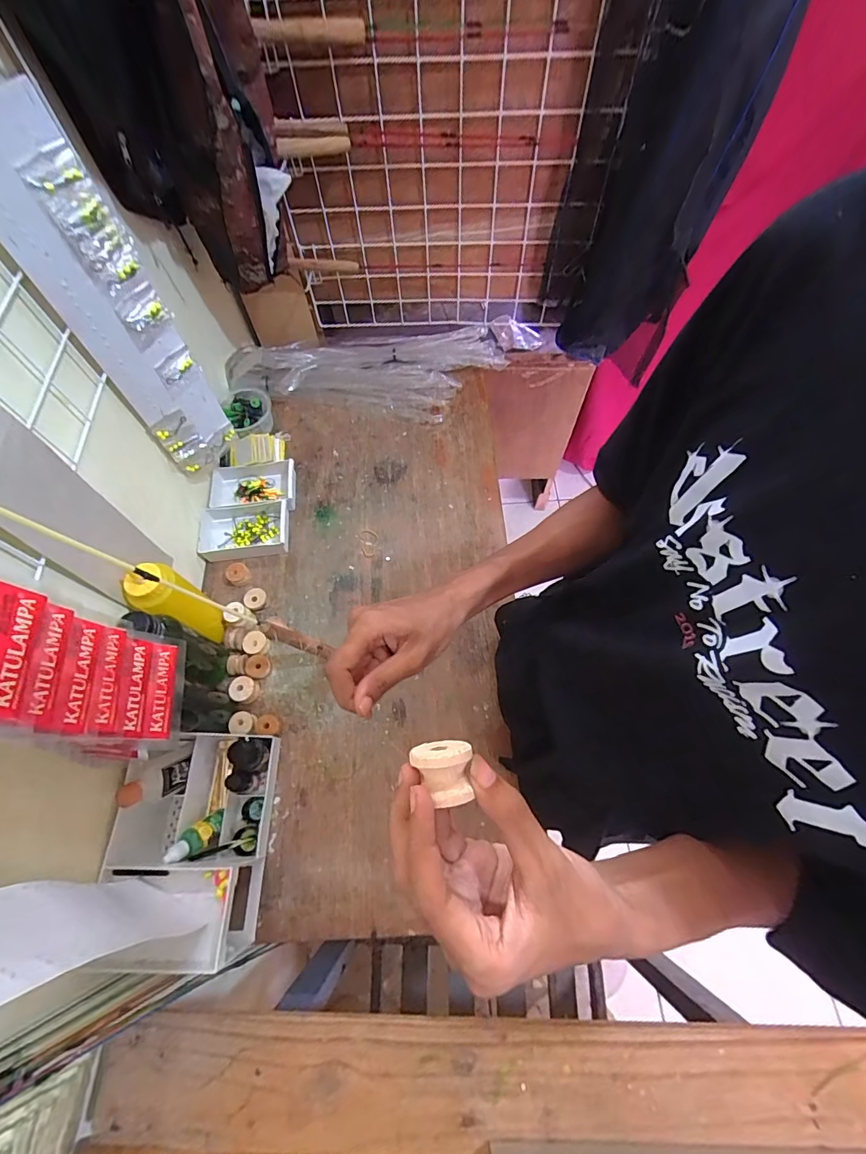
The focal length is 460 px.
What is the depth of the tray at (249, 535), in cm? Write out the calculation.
Endpoints: (198, 536), (290, 526)
True size ≈ 15.3 cm
Size in pixels = √((290 − 198)² + (536 − 526)²) = 93 px
Distance from the camera = focal length × true size ÷ size in pixels = 460 × 15.3 ÷ 93 = 75.7 cm
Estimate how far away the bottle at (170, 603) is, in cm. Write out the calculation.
Endpoints: (121, 580), (227, 624)
True size ≈ 15.3 cm
Size in pixels = √((227 − 121)² + (624 − 580)²) = 115 px
Distance from the camera = focal length × true size ÷ size in pixels = 460 × 15.3 ÷ 115 = 61.2 cm
